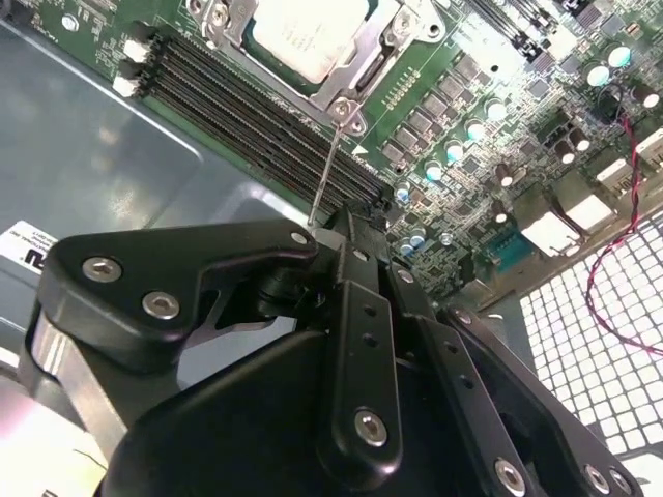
Depth to the spot at (373, 57), please. [metres] Roughly is fine. Digits only.
0.18
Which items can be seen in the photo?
The photo shows a black gripper, a green circuit board, a processor in its socket, black memory slots, a twisted red and black wire, and a white grid-like panel.
Quick one: depth of the surface at (295, 80)? [metres] Roughly is fine. Digits only.
0.20
please estimate depth for the locking lever at (329, 159)
[metres] Roughly is fine. Digits only.
0.22
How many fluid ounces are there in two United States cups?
16 fluid ounces
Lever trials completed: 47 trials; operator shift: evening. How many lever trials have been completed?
47 trials
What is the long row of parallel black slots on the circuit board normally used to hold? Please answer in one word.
Memory
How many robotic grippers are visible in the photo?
There is one robotic gripper visible.
